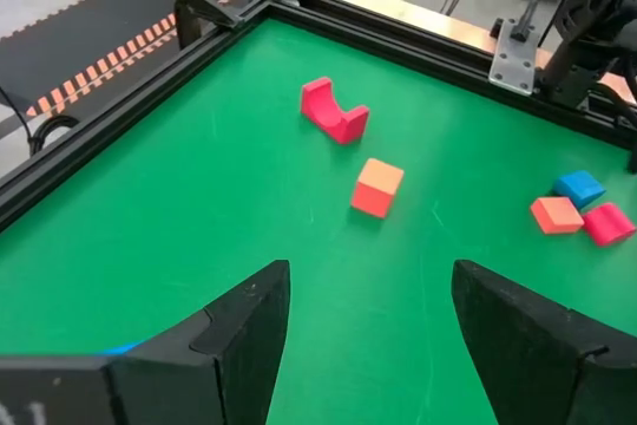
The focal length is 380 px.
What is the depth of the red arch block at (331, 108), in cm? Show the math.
True size ≈ 7.1 cm
Opposite edges: (303, 87), (363, 133)
Size in pixels = √((363 - 303)² + (133 - 87)²) = 76 px
Distance from the camera = focal length · true size / size in pixels = 380 · 7.1 / 76 = 35.5 cm
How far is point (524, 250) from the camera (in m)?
0.316
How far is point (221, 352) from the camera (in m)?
0.059
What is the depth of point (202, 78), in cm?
39.1
